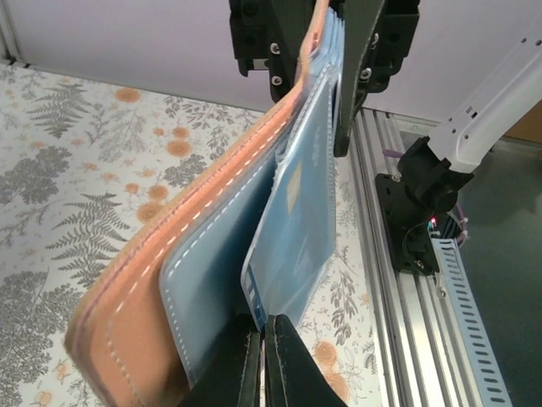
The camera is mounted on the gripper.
- what is distance of pixel [466, 79] to the camera
[millimetres]
- 769mm
- Say the depth of pixel [50, 270]. [millimetres]
- 438mm
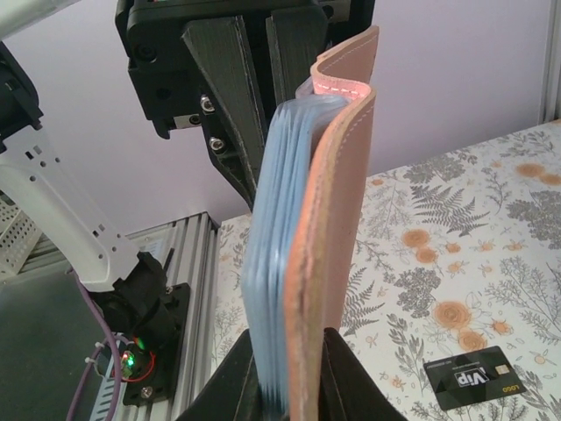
- what is distance of pixel [78, 35] to the camera
[millimetres]
- 604mm
- Say the depth of pixel [149, 207]. [millimetres]
- 800mm
